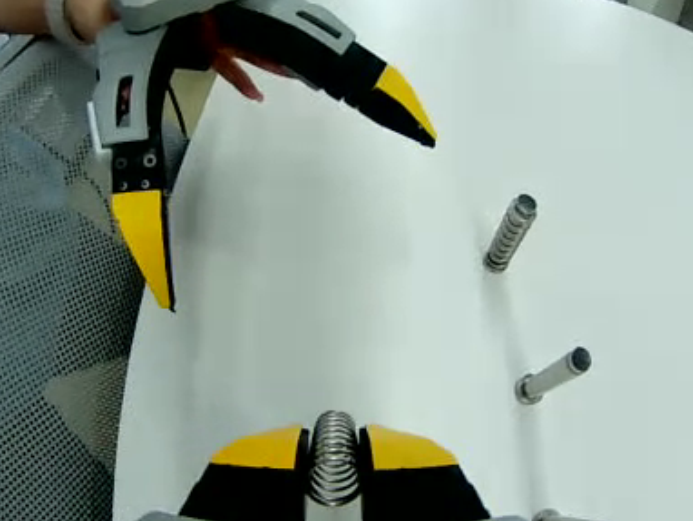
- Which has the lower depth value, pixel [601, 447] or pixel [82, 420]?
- pixel [601, 447]
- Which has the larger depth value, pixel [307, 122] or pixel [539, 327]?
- pixel [307, 122]
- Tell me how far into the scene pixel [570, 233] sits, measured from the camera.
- 9.5 inches
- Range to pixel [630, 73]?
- 14.3 inches
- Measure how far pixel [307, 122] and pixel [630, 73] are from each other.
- 17.4 inches
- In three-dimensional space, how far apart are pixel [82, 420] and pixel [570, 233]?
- 14.4 inches
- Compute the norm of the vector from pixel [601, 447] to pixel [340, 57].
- 10.3 inches
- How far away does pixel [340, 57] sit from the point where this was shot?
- 7.0 inches
